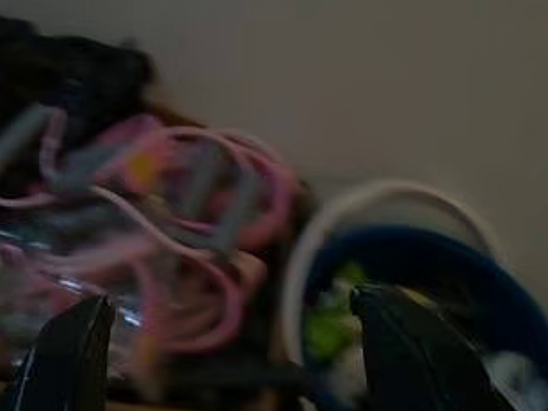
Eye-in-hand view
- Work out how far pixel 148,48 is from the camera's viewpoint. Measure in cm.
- 87.3 cm
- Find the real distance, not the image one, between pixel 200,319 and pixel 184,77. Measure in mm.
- 320 mm
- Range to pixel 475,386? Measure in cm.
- 8.7 cm
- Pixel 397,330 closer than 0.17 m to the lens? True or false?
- True
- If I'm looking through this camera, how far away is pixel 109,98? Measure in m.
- 0.834 m
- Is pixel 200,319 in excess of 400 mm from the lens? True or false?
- True
